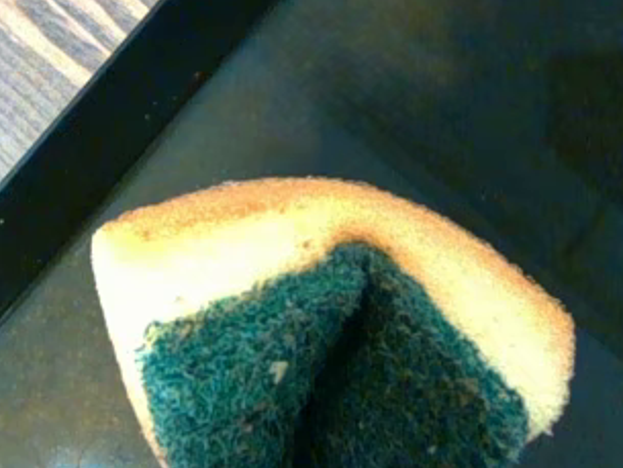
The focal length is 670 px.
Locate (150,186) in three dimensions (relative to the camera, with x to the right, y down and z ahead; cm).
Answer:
(-4.1, -1.2, 16.7)

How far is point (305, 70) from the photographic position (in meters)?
0.172

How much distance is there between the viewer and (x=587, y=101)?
0.574 feet

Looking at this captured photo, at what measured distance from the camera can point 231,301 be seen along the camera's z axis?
0.070 meters

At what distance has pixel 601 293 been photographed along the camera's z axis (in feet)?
0.563

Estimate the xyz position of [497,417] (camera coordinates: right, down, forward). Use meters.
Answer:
(0.018, 0.018, 0.066)

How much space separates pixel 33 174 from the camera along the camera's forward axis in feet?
0.438

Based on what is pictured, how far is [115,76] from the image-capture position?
0.135 meters

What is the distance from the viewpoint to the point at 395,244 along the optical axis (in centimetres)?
7.2

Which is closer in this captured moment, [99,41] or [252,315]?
[252,315]

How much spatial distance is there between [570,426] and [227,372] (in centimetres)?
13.0

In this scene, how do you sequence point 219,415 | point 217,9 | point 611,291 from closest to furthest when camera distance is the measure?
point 219,415 → point 217,9 → point 611,291

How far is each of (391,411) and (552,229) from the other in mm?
116

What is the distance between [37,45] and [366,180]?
9.4cm

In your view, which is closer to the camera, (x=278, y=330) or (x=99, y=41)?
(x=278, y=330)

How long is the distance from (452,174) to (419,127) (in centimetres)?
1.5

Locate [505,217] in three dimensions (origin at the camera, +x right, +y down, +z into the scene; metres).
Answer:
(0.049, -0.004, 0.172)

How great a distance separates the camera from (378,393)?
71 millimetres

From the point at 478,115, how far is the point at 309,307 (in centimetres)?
11.9

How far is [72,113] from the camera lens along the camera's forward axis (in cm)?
13.0

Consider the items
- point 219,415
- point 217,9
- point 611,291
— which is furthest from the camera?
point 611,291

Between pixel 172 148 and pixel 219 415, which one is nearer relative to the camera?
pixel 219 415

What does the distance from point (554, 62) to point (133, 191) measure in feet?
0.373
